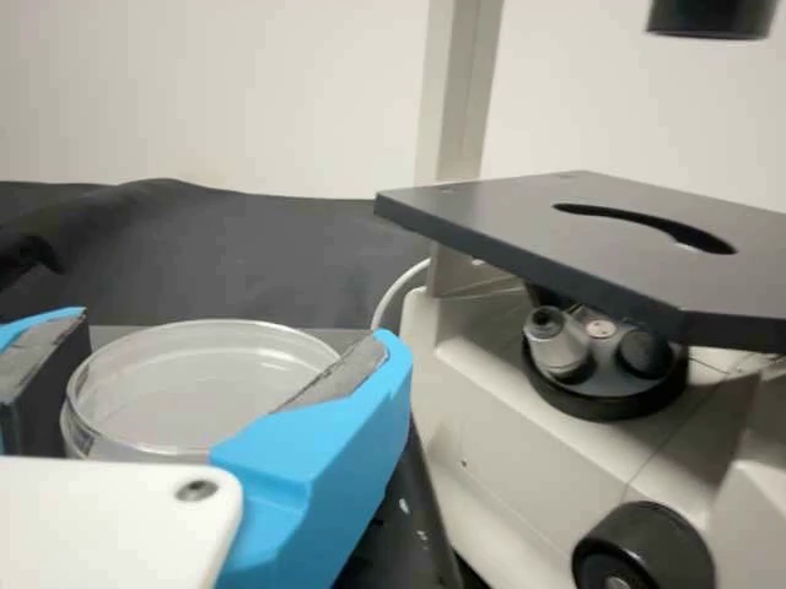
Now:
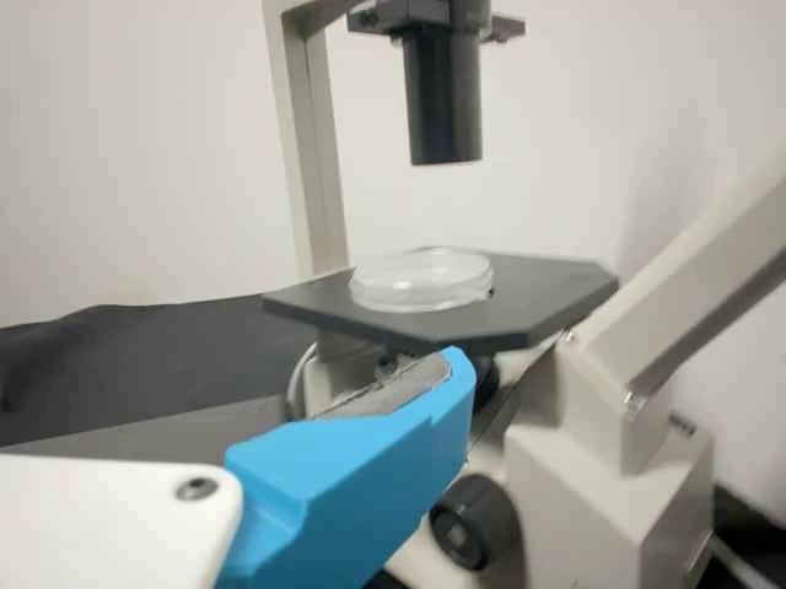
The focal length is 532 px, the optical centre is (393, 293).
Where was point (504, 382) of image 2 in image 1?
[694, 379]
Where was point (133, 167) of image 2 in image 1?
[221, 31]
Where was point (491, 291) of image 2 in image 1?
[727, 247]
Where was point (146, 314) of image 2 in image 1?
[213, 198]
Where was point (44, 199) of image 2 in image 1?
[125, 52]
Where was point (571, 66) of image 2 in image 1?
out of view
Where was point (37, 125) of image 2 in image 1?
out of view
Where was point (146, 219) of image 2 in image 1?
[227, 94]
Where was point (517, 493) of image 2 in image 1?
[723, 553]
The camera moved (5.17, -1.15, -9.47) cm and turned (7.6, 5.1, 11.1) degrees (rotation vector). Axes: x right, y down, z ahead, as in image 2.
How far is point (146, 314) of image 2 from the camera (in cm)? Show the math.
Same point in image 1: (213, 198)
Lens distortion: small
Corrected for the turn = (213, 198) rotated by (-7.6, -5.1, -11.1) degrees = (152, 309)
Parallax in x = 152 - 146 = 6 px, too small to triangulate
Depth ≈ 104.3 cm
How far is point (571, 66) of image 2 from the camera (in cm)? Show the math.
Same point in image 1: out of view, so can't triangulate
Depth ≈ 57.3 cm
